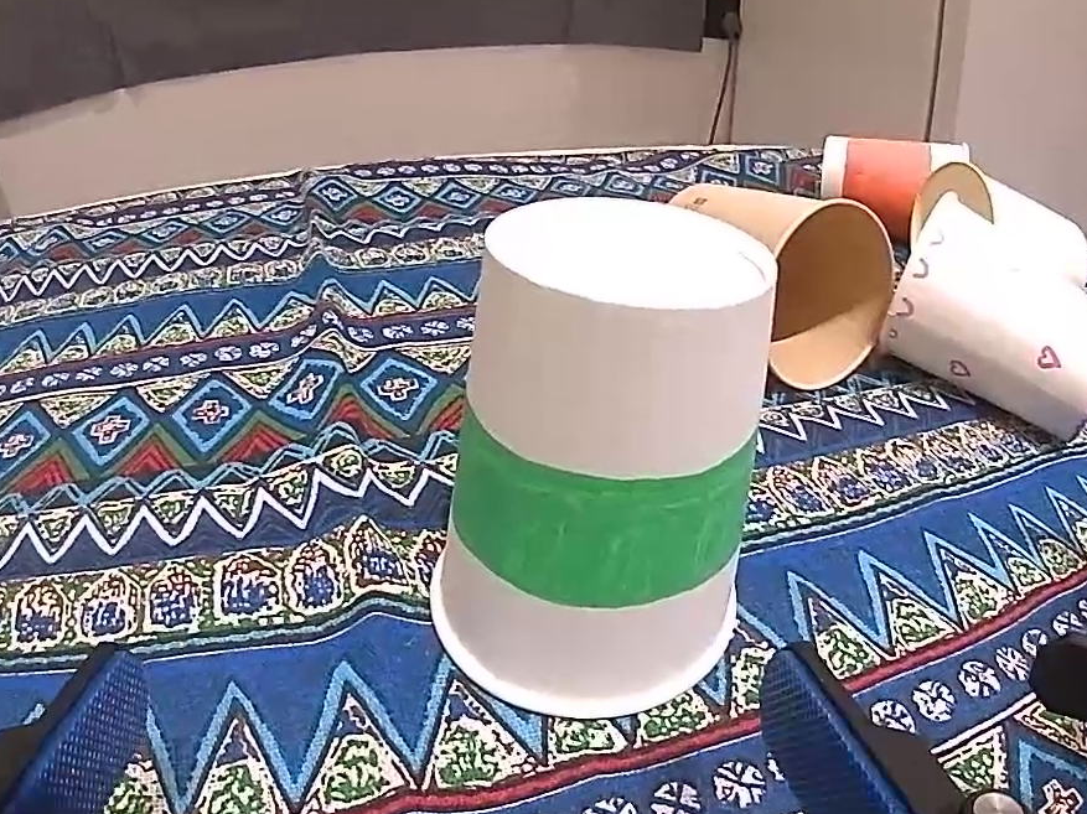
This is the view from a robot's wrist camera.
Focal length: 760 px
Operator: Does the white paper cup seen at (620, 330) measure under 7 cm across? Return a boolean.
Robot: True
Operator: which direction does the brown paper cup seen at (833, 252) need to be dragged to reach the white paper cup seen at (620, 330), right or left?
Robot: left
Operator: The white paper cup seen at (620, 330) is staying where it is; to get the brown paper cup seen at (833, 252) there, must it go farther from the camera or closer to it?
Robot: closer
